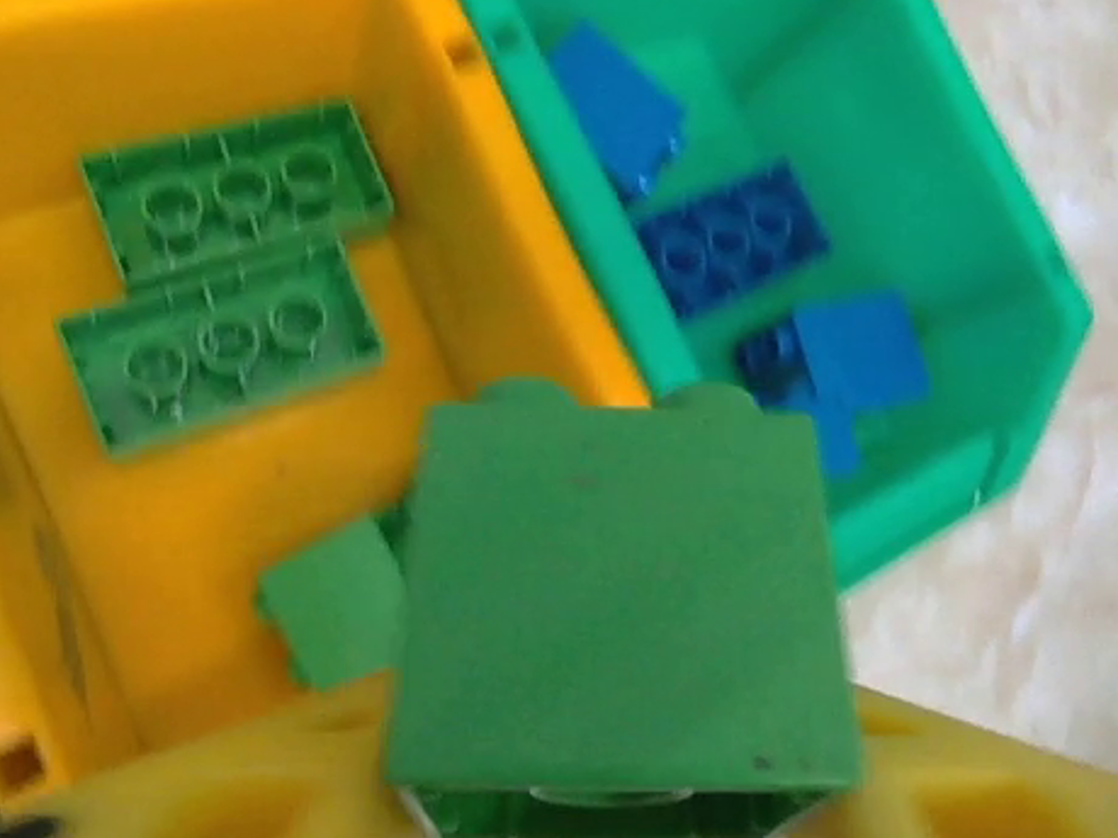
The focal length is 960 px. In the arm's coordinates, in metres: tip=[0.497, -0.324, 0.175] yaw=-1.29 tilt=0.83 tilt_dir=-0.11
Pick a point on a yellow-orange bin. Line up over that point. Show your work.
Yellow-orange bin: pixel (132, 3)
Where the gripper would land: (609, 723)
Gap right in the picture ≈ -0.062 m
Gap up in the picture ≈ 0.118 m
Picture right, in the arm's axes = (cos(yaw), sin(yaw)) = (cos(-1.29), sin(-1.29)) = (0.277, -0.961)
Picture up, in the arm's axes = (-sin(yaw), cos(yaw)) = (0.961, 0.277)
Move = gap right × picture right + gap up × picture up = -0.062 × (0.277, -0.961) + 0.118 × (0.961, 0.277) = (0.096, 0.092) m
New position = tip + move = (0.497, -0.324) + (0.096, 0.092) = (0.593, -0.232) m
Distance to move = √(0.096² + 0.092²) = 0.133 m
Lined up already (within 0.02 m)? 0.133 ≥ 0.02, so no
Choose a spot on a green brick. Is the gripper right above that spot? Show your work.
Green brick: pixel (618, 610)
Where the gripper would land: (609, 723)
Gap right in the picture ≈ -0.010 m
Gap up in the picture ≈ 0.009 m
Picture right, in the arm's axes = (cos(yaw), sin(yaw)) = (cos(-1.29), sin(-1.29)) = (0.277, -0.961)
Picture up, in the arm's axes = (-sin(yaw), cos(yaw)) = (0.961, 0.277)
Move = gap right × picture right + gap up × picture up = -0.010 × (0.277, -0.961) + 0.009 × (0.961, 0.277) = (0.006, 0.012) m
New position = tip + move = (0.497, -0.324) + (0.006, 0.012) = (0.503, -0.312) m
Distance to move = √(0.006² + 0.012²) = 0.013 m
Lined up (within 0.02 m)? 0.013 < 0.02, so yes
